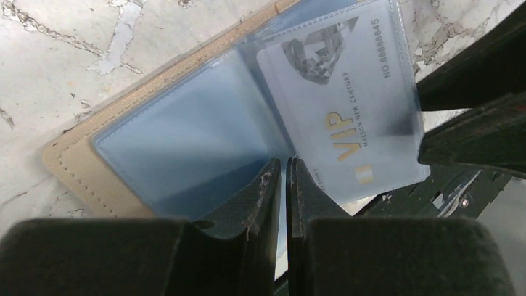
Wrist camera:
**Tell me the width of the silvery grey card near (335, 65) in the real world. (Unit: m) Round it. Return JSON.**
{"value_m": 0.06}

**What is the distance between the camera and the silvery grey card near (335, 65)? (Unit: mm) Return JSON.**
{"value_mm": 127}

